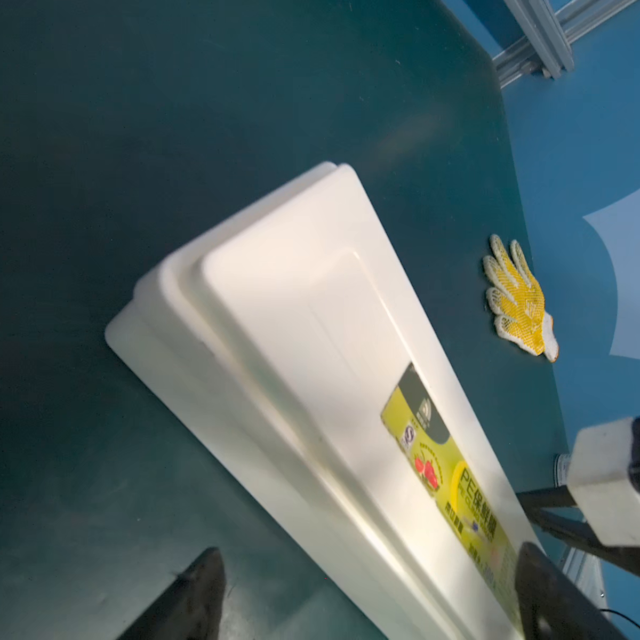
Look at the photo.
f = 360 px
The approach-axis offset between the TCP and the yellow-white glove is 38.2 centimetres.
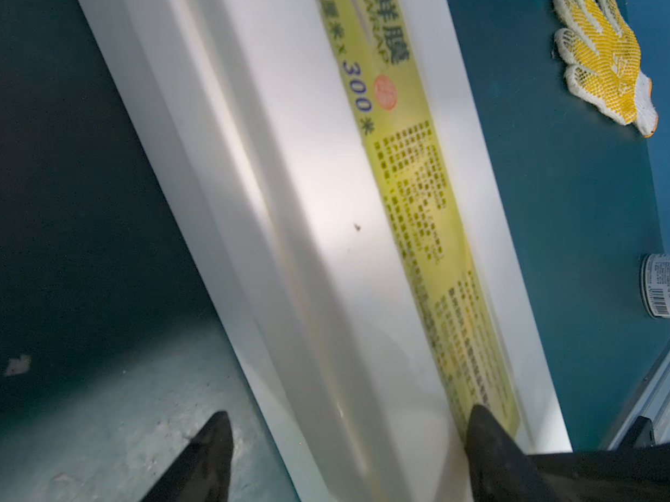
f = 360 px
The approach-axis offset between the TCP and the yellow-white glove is 32.9 centimetres.
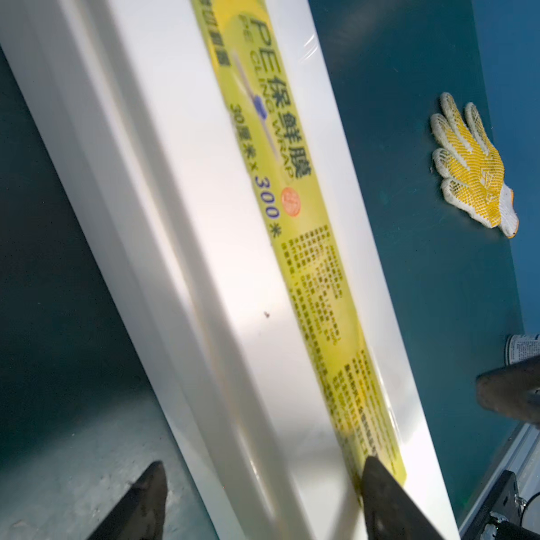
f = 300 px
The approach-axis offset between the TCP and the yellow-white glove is 32.6 centimetres.
